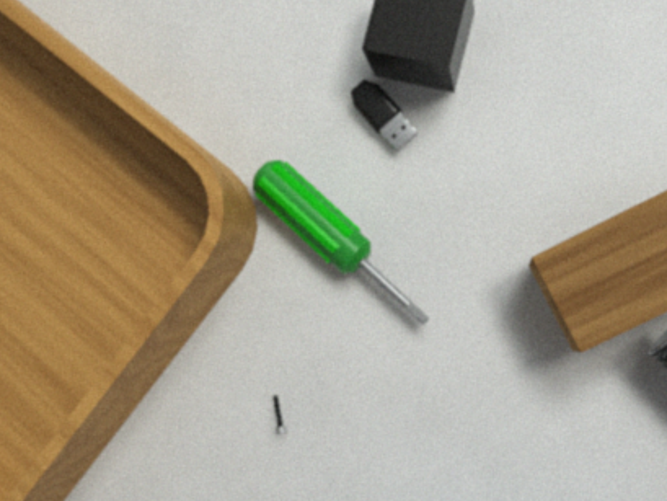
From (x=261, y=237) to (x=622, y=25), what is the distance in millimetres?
180

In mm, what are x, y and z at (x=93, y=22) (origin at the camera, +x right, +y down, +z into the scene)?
(-112, -107, 401)

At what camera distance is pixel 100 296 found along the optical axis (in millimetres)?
383

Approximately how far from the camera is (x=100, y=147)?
39.1 cm

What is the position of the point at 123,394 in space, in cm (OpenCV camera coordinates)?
(-8.8, 6.0, 35.1)

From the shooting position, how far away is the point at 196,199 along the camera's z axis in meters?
0.379

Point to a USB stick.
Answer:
(382, 115)

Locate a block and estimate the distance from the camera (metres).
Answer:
[653,257], 0.302 metres

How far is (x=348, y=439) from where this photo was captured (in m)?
0.357

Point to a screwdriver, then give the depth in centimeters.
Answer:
[322,226], 35.0 centimeters

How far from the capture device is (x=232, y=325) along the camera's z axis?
0.373 metres

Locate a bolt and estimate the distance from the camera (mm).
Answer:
(279,416), 361 mm

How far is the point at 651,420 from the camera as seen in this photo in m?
0.333

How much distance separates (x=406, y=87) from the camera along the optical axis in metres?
0.367

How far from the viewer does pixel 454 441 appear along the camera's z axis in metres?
0.348

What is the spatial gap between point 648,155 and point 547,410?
114 mm
